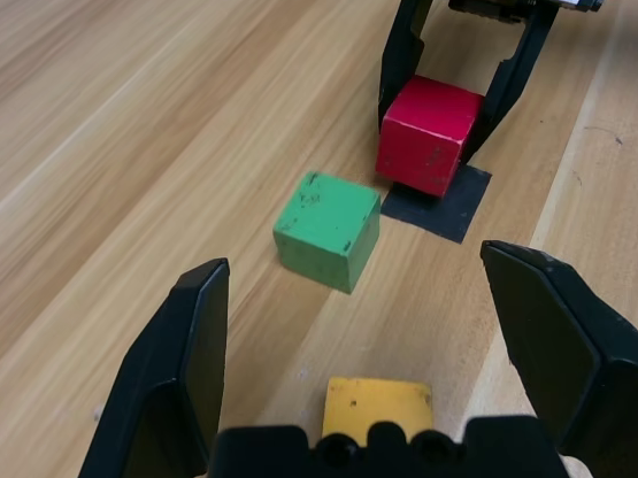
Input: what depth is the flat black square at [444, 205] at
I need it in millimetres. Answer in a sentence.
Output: From where the picture was taken, the flat black square at [444, 205] is about 261 millimetres away.
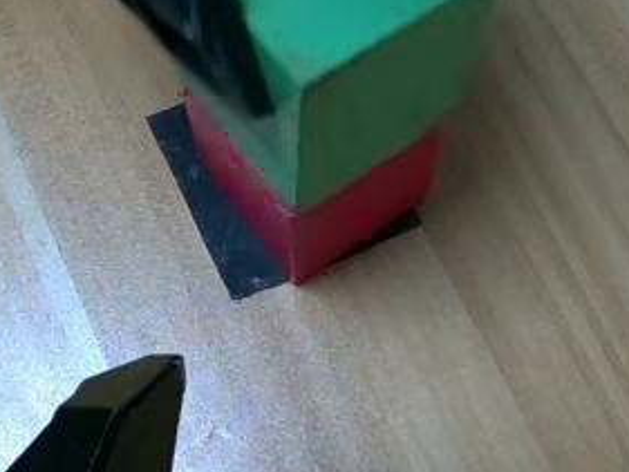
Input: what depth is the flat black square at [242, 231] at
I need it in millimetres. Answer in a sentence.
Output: From where the picture was taken, the flat black square at [242, 231] is about 216 millimetres away.
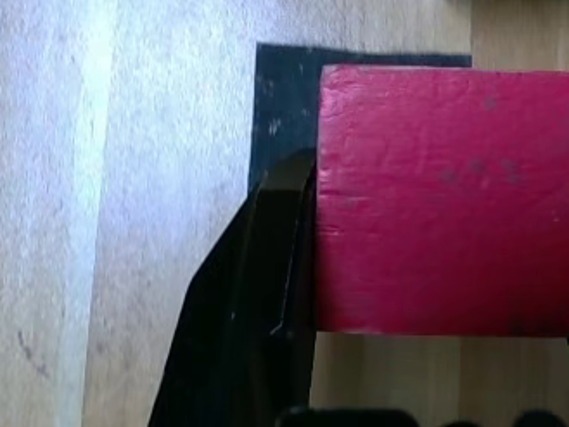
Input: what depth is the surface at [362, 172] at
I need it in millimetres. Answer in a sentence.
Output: From where the picture was taken, the surface at [362, 172] is about 104 millimetres away.
